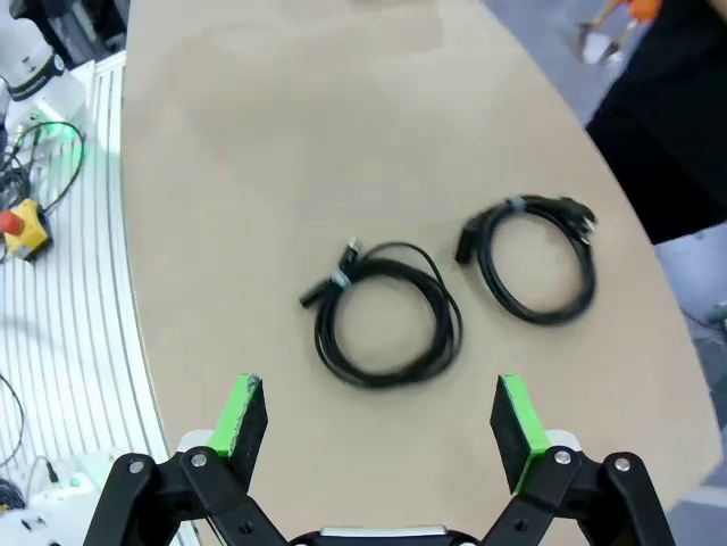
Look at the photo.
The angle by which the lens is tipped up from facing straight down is 19°.
